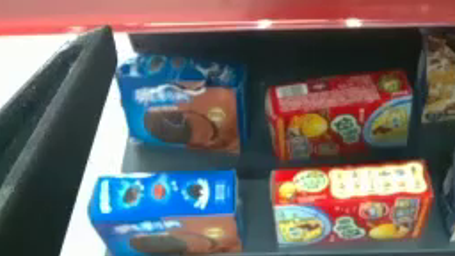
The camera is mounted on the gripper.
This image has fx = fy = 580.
Should someone behind the camera, looking the same way, grab the red box at (347, 203) with their right or left hand to avoid reaching across their body? Answer: right
Would the test x < width / 2 evaluate to true for the red box at (347, 203)? Answer: no
